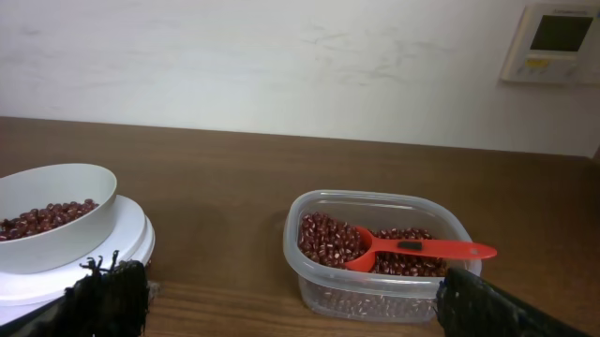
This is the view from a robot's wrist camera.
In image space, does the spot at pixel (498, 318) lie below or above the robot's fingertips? The spot at pixel (498, 318) appears below the robot's fingertips in the photo.
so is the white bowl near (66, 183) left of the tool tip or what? Yes.
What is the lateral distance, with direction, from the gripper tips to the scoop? 12.7 cm right, roughly.
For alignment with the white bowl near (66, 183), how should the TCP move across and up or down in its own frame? It's 24.4 cm left and 7.4 cm down in the gripper's frame.
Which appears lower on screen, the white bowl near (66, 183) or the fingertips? In the shot, the fingertips appear lower than the white bowl near (66, 183).
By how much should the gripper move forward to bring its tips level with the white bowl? Roughly 20.7 cm.
